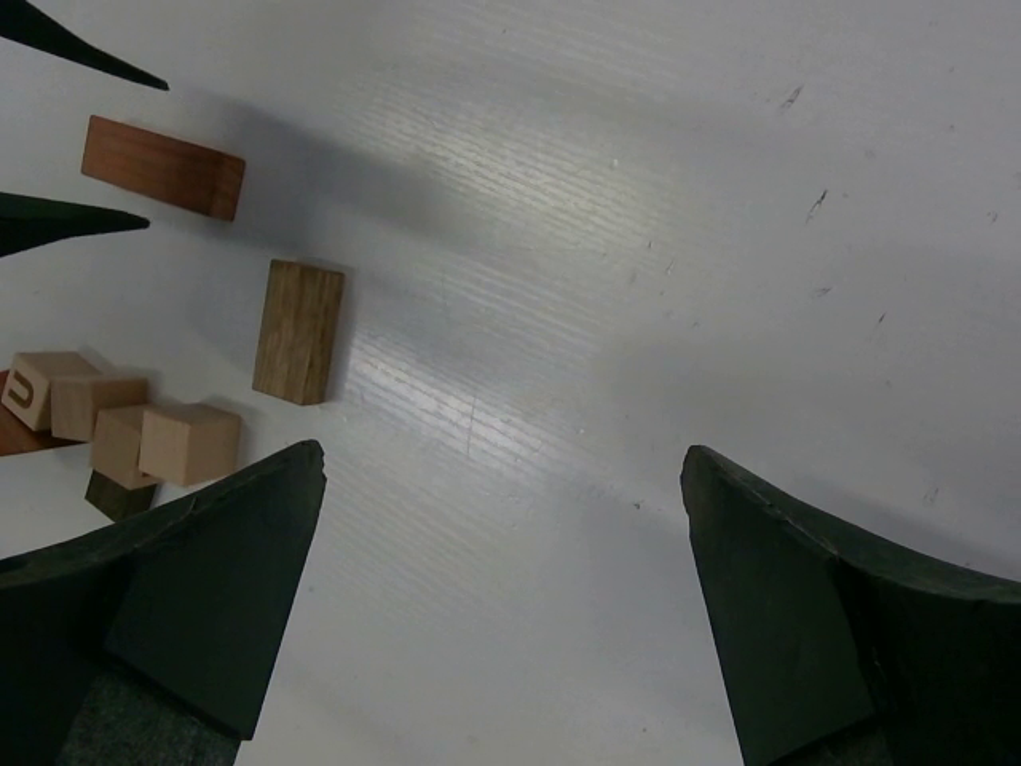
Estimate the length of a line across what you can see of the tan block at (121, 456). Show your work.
True span ≈ 3.8 cm
Edge pixels: (113, 409), (127, 488)
Apparent span = √((127 - 113)² + (488 - 409)²) = 80 px
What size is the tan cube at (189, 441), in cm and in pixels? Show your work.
True span ≈ 4.0 cm
Edge pixels: (184, 486), (194, 403)
Apparent span = √((194 - 184)² + (486 - 403)²) = 84 px
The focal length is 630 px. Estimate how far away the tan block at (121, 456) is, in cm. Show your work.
Depth = focal length · true span / apparent span = 630 · 3.8 / 80 = 29.9 cm
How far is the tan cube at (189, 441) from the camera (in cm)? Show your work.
Depth = focal length · true span / apparent span = 630 · 4.0 / 84 = 30.0 cm
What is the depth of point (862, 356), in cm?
20.4
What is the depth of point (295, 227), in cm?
28.1
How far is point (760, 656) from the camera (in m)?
0.099
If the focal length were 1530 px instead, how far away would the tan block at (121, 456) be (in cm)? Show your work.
Depth = focal length · true span / apparent span = 1530 · 3.8 / 80 = 72.7 cm
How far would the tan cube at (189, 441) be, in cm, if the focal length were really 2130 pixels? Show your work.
Depth = focal length · true span / apparent span = 2130 · 4.0 / 84 = 101.4 cm
